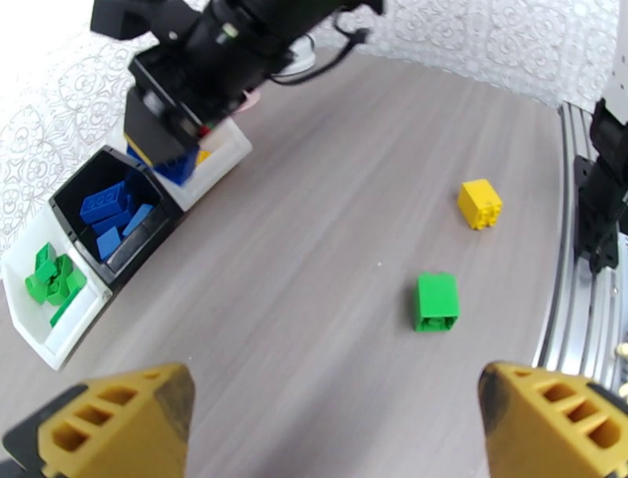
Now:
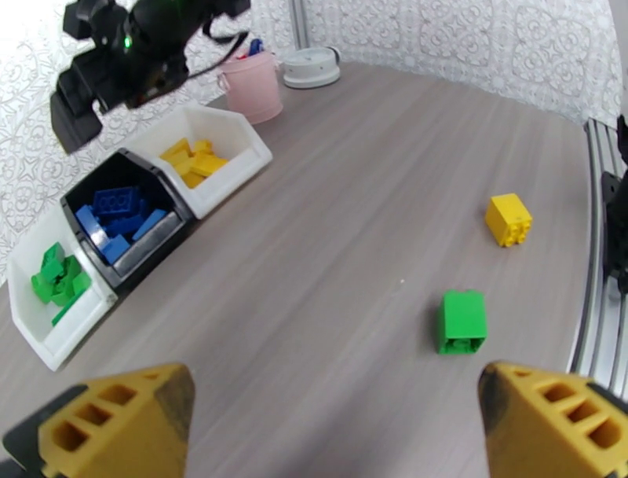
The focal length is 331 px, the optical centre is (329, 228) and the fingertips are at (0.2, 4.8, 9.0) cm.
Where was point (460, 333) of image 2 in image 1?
[434, 312]
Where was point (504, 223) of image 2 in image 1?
[475, 208]
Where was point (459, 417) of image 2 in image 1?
[436, 392]
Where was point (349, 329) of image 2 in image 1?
[332, 310]
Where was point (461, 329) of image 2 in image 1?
[435, 309]
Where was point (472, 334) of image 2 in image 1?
[445, 313]
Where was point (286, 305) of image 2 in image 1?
[272, 290]
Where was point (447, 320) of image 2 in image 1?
[421, 301]
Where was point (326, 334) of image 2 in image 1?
[310, 316]
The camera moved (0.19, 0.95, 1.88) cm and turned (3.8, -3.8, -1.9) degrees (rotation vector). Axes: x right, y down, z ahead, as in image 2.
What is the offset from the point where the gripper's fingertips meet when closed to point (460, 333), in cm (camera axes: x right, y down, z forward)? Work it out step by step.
Same point in image 1: (434, 312)
Lens distortion: small
Without the rotation = (434, 312) rotated by (-3.8, 3.8, 1.9) degrees = (458, 342)
Shift in y = 342 - 333 = 9 px, too small to triangulate
Depth by eye ≈ 20.7 cm
Right of the camera ≈ 9.1 cm
Down from the camera ≈ 7.2 cm
Offset = (right, down, depth) - fingertips = (9.1, 7.2, 20.7) - (0.2, 4.8, 9.0) = (8.9, 2.4, 11.7) cm
Between the fingers? no
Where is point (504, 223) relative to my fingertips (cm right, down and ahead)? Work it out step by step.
Same point in image 1: (475, 208)
Lens distortion: too large to triangulate
Depth by eye ≈ 27.6 cm
Right of the camera ≈ 16.3 cm
Down from the camera ≈ -0.5 cm
Offset = (right, down, depth) - fingertips = (16.3, -0.5, 27.6) - (0.2, 4.8, 9.0) = (16.1, -5.3, 18.6) cm
Between the fingers? no
